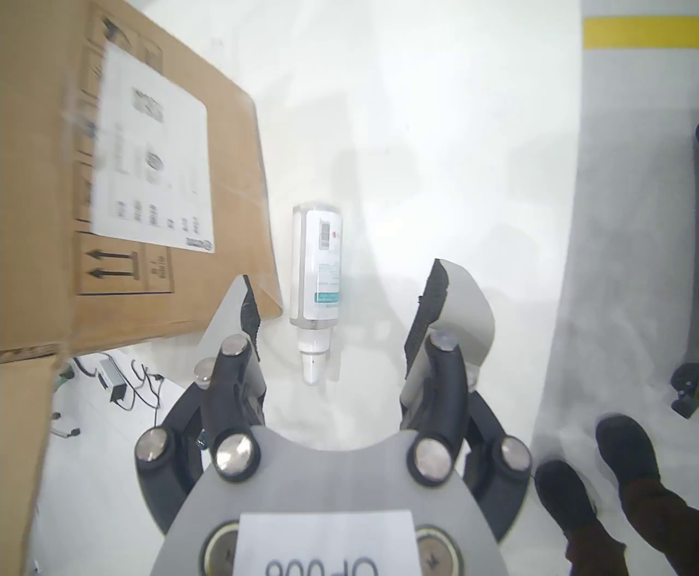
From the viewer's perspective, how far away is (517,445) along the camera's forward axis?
70mm

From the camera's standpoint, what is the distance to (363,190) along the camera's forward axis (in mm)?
216

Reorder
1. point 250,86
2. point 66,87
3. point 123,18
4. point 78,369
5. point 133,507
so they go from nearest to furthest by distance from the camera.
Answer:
1. point 66,87
2. point 123,18
3. point 250,86
4. point 133,507
5. point 78,369

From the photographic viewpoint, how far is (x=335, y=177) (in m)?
0.229

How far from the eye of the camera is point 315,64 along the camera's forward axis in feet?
0.782

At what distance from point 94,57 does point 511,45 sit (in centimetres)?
26.4

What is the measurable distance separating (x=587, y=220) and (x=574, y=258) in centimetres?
10.0

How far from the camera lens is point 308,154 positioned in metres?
0.242

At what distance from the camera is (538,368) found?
15.9 centimetres

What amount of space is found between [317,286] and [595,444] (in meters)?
0.859

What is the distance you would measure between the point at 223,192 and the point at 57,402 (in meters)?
3.098

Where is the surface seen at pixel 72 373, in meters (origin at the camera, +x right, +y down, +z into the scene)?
(-1.991, 0.714, 1.875)

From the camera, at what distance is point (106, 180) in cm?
13.6

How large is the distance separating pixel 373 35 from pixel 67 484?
3.449 meters

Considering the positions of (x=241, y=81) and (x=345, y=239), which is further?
(x=241, y=81)

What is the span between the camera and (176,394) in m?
1.281

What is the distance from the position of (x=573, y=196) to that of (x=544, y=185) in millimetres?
18

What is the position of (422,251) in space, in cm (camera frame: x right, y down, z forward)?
(6.3, -2.1, 19.4)

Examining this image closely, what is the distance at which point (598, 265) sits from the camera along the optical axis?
591mm

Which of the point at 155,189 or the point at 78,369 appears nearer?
the point at 155,189

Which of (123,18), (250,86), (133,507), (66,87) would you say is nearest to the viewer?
(66,87)

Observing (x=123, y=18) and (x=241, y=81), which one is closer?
(x=123, y=18)

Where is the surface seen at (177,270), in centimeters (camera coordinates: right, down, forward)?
(-10.2, -0.6, 16.7)
